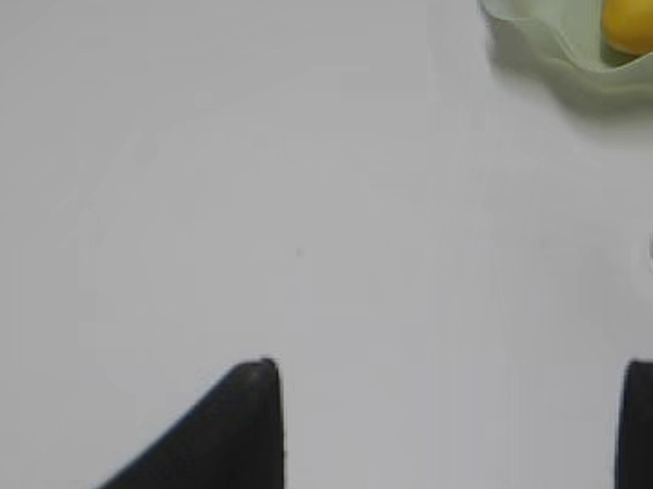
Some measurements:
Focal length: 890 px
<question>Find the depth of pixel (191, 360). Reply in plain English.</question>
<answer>Looks like 42.1 centimetres.</answer>
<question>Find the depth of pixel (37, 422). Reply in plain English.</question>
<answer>Looks like 40.9 centimetres.</answer>
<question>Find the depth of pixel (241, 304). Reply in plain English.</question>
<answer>Looks like 43.9 centimetres.</answer>
